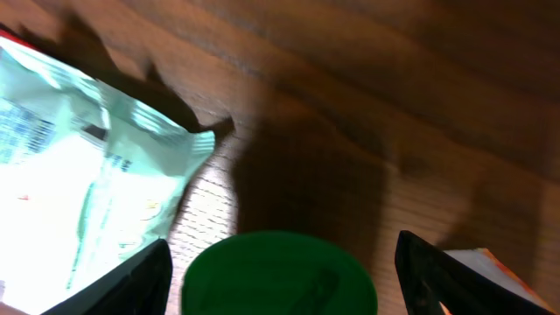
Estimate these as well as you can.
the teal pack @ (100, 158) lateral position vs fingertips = left by 6 cm
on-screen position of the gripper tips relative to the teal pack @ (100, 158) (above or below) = below
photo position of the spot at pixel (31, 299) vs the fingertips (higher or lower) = lower
